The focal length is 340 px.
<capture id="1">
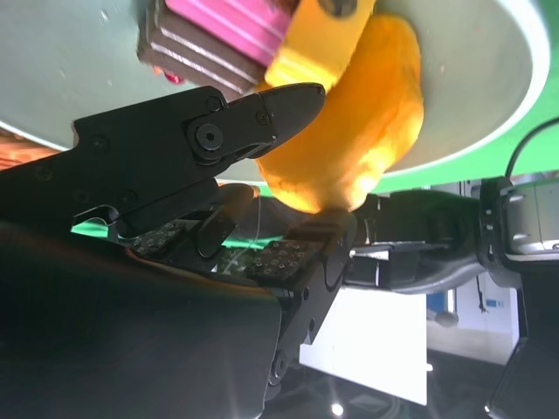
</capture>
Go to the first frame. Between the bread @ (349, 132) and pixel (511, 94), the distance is 6 centimetres.
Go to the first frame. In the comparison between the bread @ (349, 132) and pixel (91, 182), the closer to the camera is pixel (91, 182).
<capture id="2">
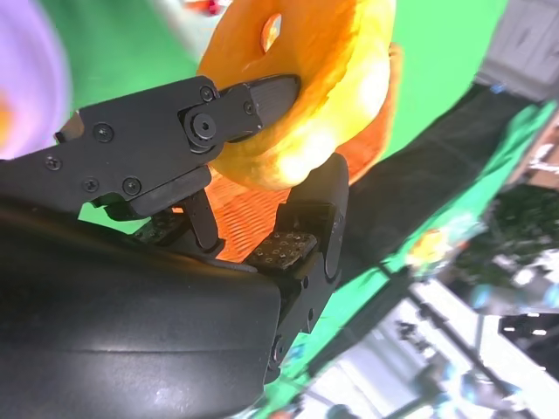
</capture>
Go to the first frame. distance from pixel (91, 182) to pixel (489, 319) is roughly 452 centimetres
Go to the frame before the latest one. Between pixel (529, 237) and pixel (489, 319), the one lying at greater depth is pixel (489, 319).
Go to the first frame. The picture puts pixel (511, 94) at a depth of 12 centimetres.
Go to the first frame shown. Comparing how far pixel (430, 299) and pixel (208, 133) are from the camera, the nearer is pixel (208, 133).
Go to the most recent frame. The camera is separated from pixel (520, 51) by 181 centimetres.
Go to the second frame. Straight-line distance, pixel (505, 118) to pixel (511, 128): 5 centimetres.
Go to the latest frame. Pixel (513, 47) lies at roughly 182 centimetres from the camera.
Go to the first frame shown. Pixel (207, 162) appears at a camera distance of 8 centimetres.
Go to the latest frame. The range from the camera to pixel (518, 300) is 111 centimetres.
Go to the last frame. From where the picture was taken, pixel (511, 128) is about 102 centimetres away.
